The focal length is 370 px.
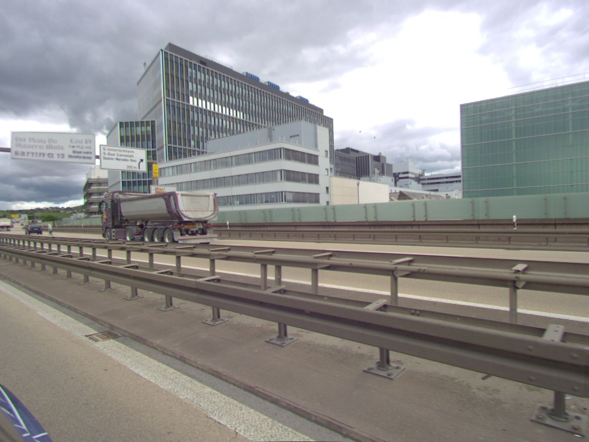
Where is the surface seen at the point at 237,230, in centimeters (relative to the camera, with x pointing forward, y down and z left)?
(2769, 67, 423)

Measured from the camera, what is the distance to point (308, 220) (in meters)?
24.4

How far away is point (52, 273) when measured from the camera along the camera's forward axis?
10.5 metres

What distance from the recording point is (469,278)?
4289 mm

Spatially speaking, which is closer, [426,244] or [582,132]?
[426,244]

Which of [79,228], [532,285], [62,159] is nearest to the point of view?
[532,285]

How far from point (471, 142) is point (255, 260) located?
44.0 metres

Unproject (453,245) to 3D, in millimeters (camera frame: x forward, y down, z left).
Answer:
(16225, 1067, -7072)

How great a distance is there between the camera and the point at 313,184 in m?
70.8

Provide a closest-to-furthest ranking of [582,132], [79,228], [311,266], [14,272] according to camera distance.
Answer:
[311,266] < [14,272] < [582,132] < [79,228]

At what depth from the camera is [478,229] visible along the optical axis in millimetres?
16103

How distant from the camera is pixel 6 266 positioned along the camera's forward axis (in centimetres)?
1317

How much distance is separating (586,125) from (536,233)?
3227 cm

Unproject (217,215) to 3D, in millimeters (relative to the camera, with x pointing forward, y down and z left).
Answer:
(18919, -286, 3952)

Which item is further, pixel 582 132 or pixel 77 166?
pixel 582 132

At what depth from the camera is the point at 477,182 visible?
43461 millimetres

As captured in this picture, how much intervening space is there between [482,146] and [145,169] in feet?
126

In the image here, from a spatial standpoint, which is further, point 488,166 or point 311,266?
point 488,166

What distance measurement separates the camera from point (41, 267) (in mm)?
11852

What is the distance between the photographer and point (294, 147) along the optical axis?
216 feet

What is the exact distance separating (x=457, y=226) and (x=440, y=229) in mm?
866

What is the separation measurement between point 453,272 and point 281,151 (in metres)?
60.6

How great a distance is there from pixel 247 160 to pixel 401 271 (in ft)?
212
